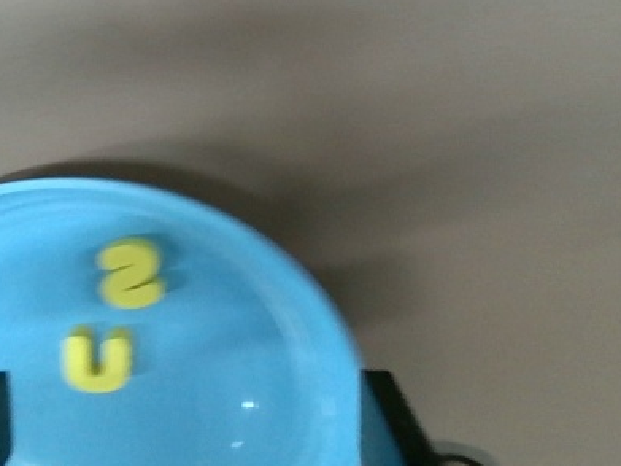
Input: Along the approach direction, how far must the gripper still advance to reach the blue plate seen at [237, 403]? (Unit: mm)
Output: 65 mm
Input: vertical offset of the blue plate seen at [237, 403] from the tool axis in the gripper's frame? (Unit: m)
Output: 0.038 m down
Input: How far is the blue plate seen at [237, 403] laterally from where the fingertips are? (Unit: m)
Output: 0.015 m to the right
